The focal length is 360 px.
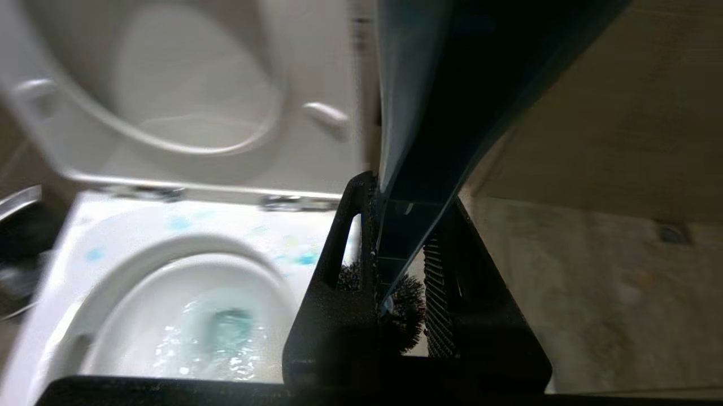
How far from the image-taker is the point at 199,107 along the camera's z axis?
45.5 cm

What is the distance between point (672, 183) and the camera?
88.3 cm

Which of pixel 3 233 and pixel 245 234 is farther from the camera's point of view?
pixel 3 233

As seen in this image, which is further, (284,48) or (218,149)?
(218,149)

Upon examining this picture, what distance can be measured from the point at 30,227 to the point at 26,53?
0.45 meters

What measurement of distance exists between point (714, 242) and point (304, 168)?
1.20 metres

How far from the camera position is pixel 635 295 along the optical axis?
90.9 centimetres

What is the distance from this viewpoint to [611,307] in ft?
2.92

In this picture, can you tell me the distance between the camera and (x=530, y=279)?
919 millimetres

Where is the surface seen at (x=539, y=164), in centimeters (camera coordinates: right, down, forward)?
(43.2, -9.6, 87.9)

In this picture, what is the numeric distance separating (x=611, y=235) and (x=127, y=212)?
3.769ft

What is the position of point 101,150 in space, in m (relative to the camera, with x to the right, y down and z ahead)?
(-0.368, -0.076, 0.504)

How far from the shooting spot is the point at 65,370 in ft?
1.38

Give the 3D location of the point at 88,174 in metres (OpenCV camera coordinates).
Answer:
(-0.392, -0.043, 0.512)

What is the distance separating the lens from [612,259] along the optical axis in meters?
0.96

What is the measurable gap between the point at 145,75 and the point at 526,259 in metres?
0.91

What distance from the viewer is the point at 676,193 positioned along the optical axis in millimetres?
909

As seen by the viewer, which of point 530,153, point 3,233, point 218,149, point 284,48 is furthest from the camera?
point 530,153

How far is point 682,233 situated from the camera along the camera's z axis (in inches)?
40.23

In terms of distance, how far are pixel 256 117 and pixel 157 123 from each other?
0.432 feet

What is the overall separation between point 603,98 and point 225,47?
0.70 metres

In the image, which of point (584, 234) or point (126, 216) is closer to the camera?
point (126, 216)

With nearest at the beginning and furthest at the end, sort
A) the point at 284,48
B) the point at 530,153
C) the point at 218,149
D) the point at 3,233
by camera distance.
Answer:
the point at 284,48 → the point at 218,149 → the point at 3,233 → the point at 530,153
